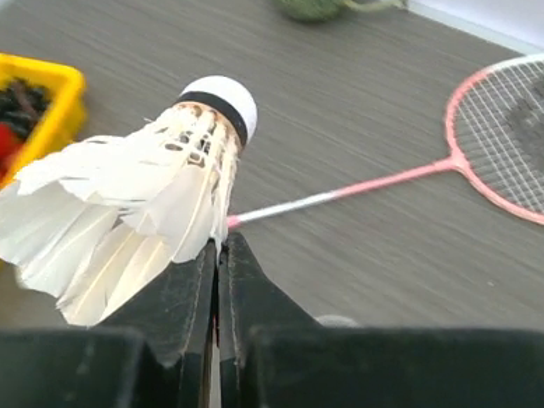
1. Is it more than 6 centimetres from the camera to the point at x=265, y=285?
Yes.
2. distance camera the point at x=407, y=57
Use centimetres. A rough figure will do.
61 centimetres.
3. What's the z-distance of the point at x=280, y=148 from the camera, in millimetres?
559 millimetres.
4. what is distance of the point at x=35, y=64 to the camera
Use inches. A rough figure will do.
22 inches.
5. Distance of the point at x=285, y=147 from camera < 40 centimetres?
No.
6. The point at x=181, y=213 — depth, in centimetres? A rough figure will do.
13 centimetres.
